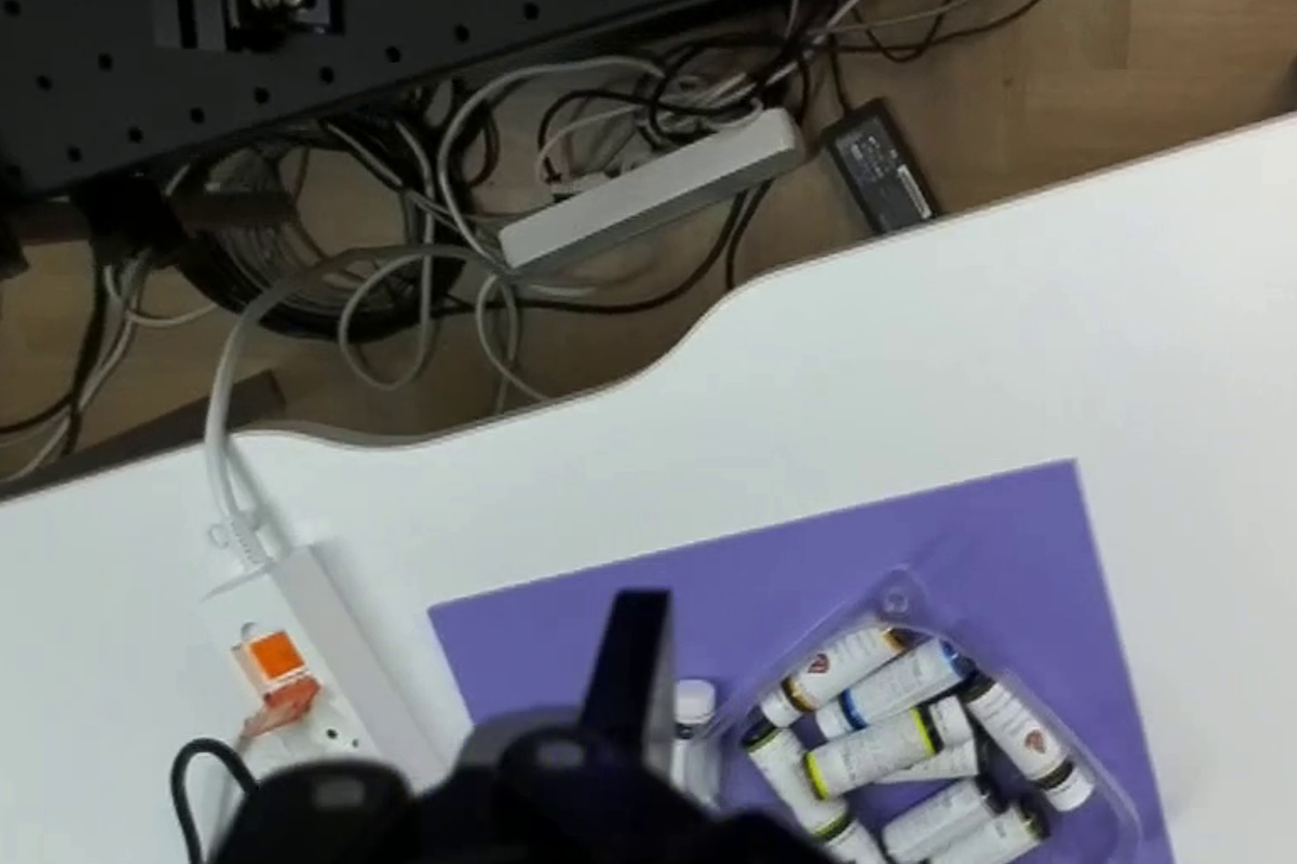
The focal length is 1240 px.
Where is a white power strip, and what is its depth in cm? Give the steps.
Position in the image: (748, 154)
Edge pixels: (506, 260), (797, 132)
Apparent size = sqrt((797 - 506)^2 + (260 - 132)^2) = 318 px
True size ≈ 32.0 cm
Distance from the camera = focal length * true size / apparent size = 1240 * 32.0 / 318 = 124.8 cm
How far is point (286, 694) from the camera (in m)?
0.604
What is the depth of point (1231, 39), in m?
1.162
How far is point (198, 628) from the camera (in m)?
0.642
